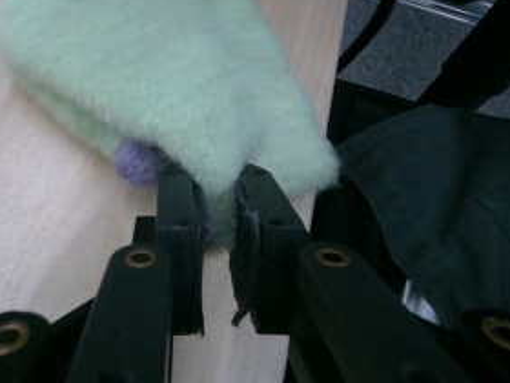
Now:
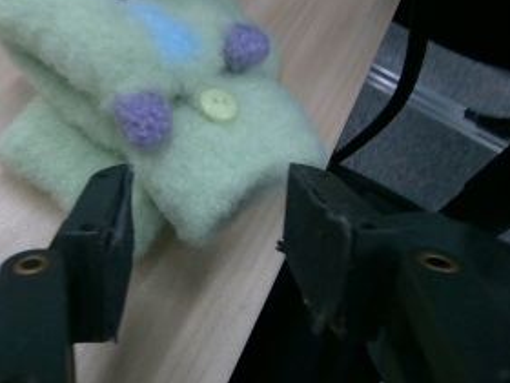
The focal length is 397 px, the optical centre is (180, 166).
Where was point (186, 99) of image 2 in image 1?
moved
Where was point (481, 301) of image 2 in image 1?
on the gripper
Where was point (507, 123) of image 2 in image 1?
out of view
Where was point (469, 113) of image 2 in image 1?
out of view
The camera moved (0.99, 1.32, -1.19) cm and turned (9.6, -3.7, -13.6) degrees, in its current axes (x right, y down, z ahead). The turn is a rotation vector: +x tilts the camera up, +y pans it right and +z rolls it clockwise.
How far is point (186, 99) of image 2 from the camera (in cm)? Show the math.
In image 1: it moved, so can't triangulate
Estimated depth ≈ 11.4 cm
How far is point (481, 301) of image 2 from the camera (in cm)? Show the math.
In image 1: it moves with the camera, so can't triangulate
Estimated depth ≈ 5.7 cm
